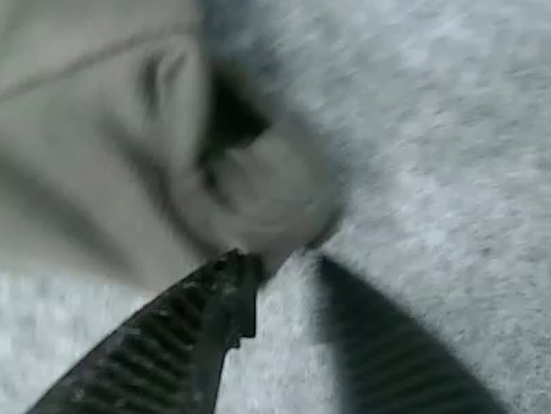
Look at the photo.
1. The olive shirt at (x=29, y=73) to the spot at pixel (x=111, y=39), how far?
2.2 cm
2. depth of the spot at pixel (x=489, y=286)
16.7 cm
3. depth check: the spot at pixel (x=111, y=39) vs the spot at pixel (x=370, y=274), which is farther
the spot at pixel (x=370, y=274)
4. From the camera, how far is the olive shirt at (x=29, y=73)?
14.5 cm
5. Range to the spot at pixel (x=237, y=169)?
15.0 cm
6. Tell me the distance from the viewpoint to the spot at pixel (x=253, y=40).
14.1 cm
